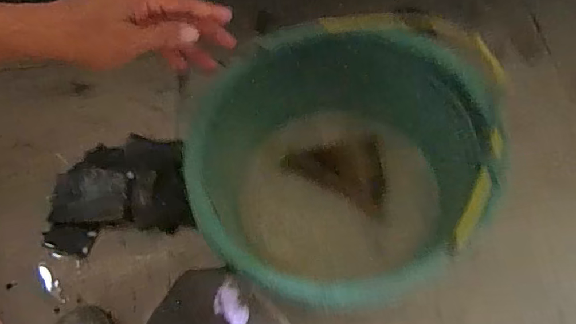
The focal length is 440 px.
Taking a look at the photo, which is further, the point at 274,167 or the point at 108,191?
the point at 108,191

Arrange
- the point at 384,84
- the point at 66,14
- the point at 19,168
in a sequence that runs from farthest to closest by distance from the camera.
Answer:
the point at 19,168 > the point at 384,84 > the point at 66,14

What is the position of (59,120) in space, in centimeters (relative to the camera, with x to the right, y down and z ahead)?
(-35.4, -6.4, 67.9)

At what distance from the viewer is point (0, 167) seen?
64.1cm

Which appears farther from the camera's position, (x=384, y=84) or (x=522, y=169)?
(x=522, y=169)

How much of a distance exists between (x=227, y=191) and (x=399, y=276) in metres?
0.261

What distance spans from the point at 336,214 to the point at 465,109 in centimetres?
18.5

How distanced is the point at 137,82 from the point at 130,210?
21.2 cm

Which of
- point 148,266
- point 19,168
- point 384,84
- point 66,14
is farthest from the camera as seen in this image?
point 19,168

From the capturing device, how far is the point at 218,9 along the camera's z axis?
371mm

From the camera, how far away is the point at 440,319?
534 millimetres

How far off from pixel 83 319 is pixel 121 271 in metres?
0.069

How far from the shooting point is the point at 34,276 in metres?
0.574

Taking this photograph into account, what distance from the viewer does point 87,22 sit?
0.329 meters

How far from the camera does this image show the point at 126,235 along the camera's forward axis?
59.0 centimetres

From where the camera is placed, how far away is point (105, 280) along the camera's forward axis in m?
0.561

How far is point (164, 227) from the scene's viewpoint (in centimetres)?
59.2

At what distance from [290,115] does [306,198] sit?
10.4cm

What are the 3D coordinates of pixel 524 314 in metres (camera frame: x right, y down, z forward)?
(0.272, 0.176, 0.520)

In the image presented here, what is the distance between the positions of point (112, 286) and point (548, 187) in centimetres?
57.3

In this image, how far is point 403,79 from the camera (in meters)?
0.501

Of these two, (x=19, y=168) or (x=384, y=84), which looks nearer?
(x=384, y=84)

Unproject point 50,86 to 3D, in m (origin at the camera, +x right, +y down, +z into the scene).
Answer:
(-0.375, -0.118, 0.692)
